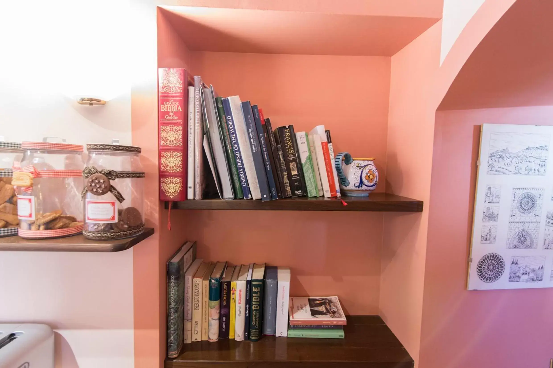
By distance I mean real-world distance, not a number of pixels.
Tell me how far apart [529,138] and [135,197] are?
4.24 ft

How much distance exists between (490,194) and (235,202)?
2.73 ft

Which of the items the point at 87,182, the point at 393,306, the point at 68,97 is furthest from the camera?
the point at 393,306

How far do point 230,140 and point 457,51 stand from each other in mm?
700

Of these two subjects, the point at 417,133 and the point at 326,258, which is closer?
the point at 417,133

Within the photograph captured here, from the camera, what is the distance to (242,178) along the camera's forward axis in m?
0.79

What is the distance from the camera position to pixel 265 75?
1.05 meters

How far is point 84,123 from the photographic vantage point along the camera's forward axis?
0.80 meters

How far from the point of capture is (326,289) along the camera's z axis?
1.12 meters

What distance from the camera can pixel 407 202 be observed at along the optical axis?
818 millimetres

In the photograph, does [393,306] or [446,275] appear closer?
[446,275]

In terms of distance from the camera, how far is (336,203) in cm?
79

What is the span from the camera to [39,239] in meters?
0.68

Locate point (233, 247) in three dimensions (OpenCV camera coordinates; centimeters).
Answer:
(-19, 27, 110)

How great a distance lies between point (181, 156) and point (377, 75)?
0.85m

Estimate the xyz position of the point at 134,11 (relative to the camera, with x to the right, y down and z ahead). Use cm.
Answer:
(-42, -51, 76)

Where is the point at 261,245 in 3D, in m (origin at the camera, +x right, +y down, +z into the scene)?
(-0.06, 0.27, 1.10)

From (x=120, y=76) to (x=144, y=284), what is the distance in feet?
2.12

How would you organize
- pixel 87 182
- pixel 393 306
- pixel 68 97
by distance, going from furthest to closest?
pixel 393 306
pixel 68 97
pixel 87 182

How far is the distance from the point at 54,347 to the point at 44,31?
1001 millimetres

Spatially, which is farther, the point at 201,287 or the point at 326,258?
the point at 326,258

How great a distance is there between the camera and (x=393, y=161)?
1036 millimetres

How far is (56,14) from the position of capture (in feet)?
2.58
